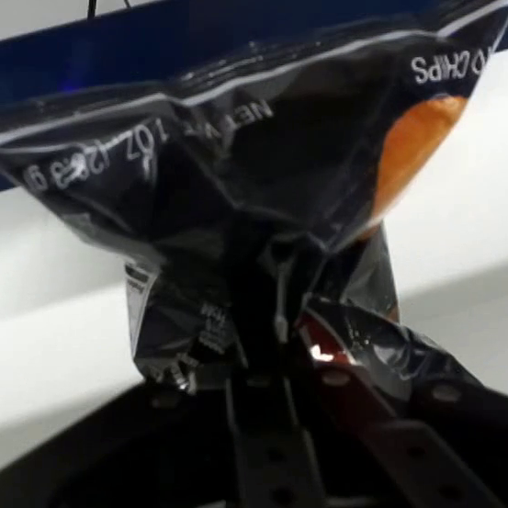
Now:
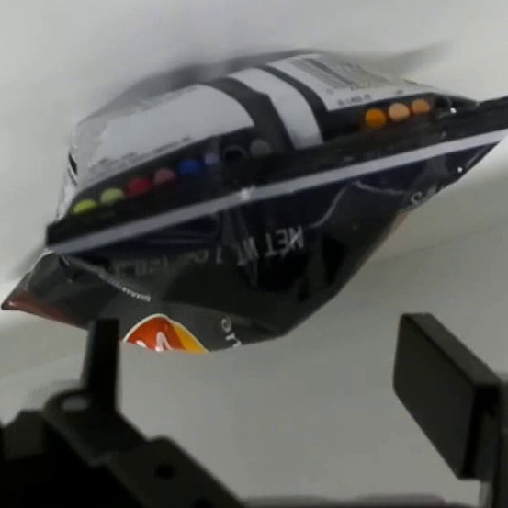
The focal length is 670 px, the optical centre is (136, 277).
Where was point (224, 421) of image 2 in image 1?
hidden
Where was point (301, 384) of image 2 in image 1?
hidden
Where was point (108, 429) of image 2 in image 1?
on the gripper
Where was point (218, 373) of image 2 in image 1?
hidden
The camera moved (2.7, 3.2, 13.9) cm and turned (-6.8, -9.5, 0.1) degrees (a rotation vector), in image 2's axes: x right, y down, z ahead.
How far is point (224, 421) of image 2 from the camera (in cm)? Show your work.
Match in image 1: hidden, so can't triangulate
Estimated depth ≈ 36.5 cm
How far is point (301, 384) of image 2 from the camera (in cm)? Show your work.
Match in image 1: hidden, so can't triangulate
Estimated depth ≈ 36.2 cm
